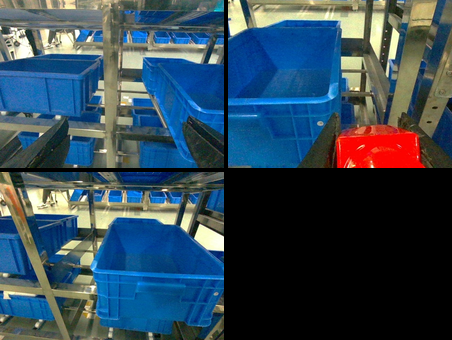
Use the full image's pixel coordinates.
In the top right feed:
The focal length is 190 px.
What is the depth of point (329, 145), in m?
0.071
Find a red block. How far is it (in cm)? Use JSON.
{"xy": [377, 156], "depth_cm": 6.5}
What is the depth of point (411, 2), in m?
0.266
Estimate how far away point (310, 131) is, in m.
0.302
